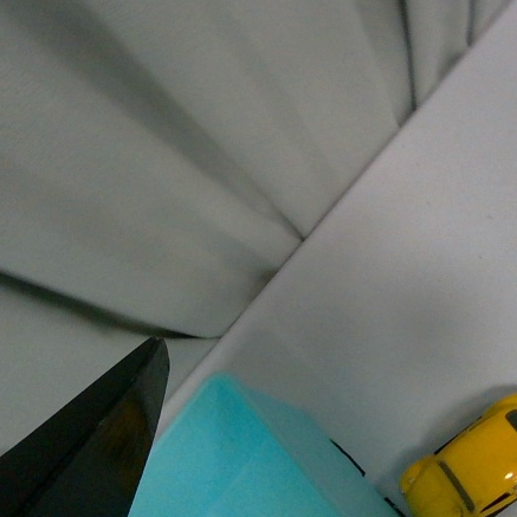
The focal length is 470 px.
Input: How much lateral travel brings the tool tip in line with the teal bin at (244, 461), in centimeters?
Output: 5.6 cm to the left.
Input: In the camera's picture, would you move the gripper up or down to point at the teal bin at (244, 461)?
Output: Down.
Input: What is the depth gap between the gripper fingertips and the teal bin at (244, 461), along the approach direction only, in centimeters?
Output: 14.2 cm.
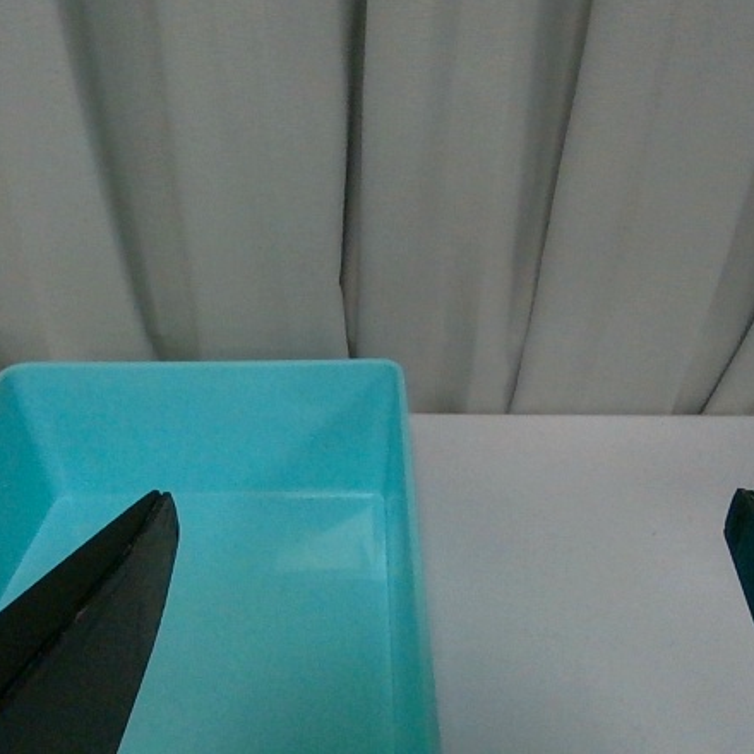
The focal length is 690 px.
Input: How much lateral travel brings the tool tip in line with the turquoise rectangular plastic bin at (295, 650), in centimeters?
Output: 5.3 cm to the left.
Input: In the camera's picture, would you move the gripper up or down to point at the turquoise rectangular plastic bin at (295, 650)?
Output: Down.
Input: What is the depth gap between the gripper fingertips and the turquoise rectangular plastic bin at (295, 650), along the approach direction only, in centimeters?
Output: 15.4 cm.
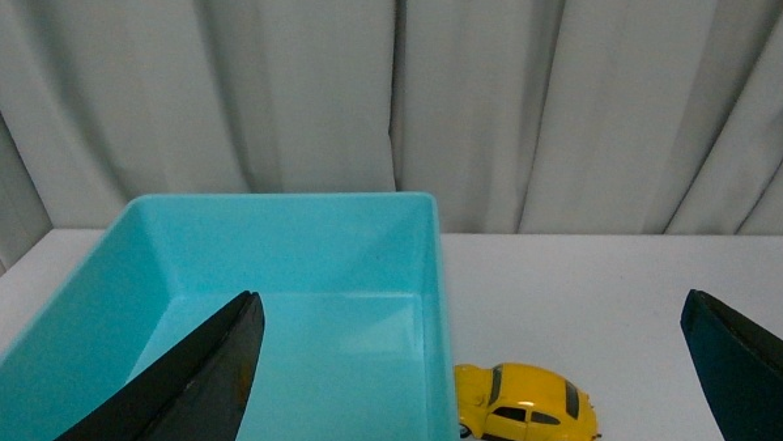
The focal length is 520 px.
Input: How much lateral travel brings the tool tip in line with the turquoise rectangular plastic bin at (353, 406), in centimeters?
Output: 5.4 cm to the left.
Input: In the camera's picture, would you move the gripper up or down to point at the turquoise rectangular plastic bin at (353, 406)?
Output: Down.
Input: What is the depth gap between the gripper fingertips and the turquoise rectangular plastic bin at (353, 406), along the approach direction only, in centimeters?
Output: 16.1 cm.
